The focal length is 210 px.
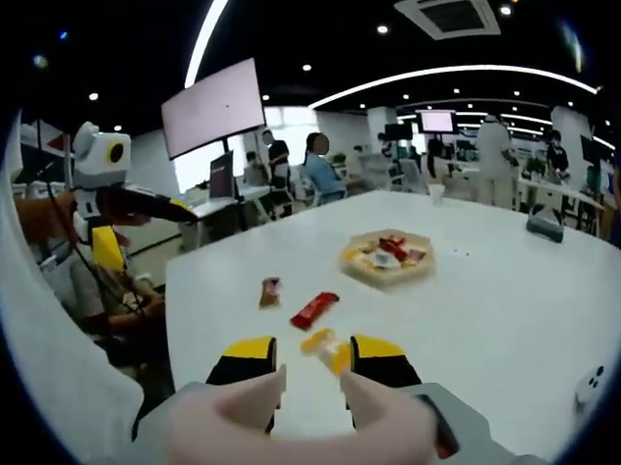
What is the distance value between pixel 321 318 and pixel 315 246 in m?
0.281

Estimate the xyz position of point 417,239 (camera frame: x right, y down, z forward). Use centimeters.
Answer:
(25.6, 1.6, 45.5)

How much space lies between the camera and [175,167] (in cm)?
355.4

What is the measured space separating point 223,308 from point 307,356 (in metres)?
0.201

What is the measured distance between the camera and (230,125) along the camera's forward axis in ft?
2.577

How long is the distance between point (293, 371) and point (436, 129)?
3084 mm

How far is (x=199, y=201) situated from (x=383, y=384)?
2764 mm

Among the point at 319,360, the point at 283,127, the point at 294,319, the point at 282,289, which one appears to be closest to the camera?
the point at 319,360

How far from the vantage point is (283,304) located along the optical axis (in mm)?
348

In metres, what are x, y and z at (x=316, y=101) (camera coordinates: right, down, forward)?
(0.157, -3.584, 4.864)

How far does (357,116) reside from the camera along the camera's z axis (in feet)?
18.642

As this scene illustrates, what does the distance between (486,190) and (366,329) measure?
2.289m

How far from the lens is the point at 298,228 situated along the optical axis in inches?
29.34

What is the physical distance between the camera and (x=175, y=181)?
3622mm

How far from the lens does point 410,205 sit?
2.717 feet

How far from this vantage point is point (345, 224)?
704mm

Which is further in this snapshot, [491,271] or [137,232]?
[137,232]

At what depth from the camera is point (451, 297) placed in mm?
279

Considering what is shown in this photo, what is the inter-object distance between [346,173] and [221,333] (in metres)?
3.733

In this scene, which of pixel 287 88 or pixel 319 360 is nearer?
pixel 319 360

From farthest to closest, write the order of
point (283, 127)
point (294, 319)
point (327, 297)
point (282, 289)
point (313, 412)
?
point (283, 127) > point (282, 289) > point (327, 297) > point (294, 319) > point (313, 412)

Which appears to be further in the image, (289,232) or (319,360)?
(289,232)

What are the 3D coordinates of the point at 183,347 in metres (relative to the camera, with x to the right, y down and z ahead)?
(-0.210, 0.186, 0.255)
